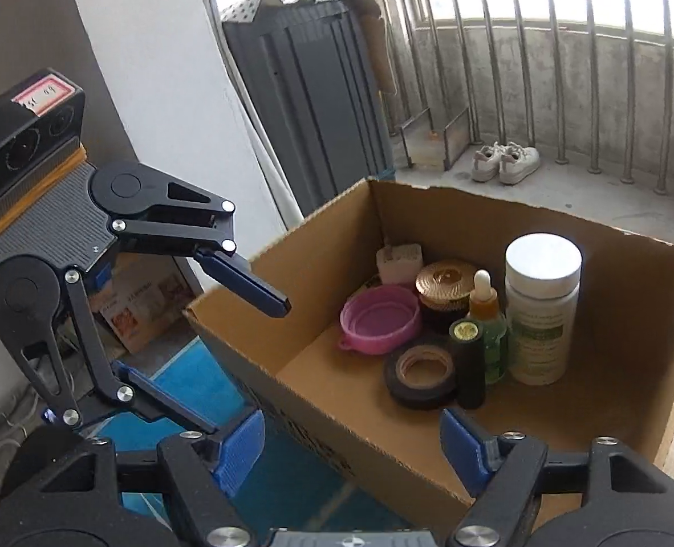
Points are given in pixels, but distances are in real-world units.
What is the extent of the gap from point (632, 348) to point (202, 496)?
0.322 metres

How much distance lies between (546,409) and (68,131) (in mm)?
357

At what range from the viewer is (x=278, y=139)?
3.816 ft

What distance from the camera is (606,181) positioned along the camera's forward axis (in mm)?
1429

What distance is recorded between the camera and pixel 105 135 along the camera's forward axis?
92.4 centimetres

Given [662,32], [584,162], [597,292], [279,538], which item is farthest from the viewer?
[584,162]

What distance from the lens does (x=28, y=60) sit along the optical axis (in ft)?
2.949

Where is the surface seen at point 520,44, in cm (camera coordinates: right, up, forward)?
(73.3, 95.8, 144.1)

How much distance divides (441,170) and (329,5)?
0.840 m

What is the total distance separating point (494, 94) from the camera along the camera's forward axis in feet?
5.507

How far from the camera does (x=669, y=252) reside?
0.704 feet

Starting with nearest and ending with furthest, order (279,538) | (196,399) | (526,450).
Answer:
(279,538), (526,450), (196,399)

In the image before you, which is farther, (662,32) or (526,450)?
(662,32)

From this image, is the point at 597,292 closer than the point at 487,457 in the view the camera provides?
No

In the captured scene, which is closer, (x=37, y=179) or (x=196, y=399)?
(x=37, y=179)

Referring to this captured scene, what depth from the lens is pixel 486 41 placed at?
1.547 meters

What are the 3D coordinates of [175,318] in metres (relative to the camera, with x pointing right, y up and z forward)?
(-0.507, -0.135, 1.262)

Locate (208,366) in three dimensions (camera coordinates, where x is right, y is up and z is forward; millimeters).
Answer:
(-136, -96, 425)

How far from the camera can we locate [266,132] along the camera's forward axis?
113.4 cm

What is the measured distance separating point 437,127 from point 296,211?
40.71 inches

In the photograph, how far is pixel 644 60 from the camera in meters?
1.105

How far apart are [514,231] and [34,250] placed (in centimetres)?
32.1

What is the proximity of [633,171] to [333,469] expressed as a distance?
1721 millimetres
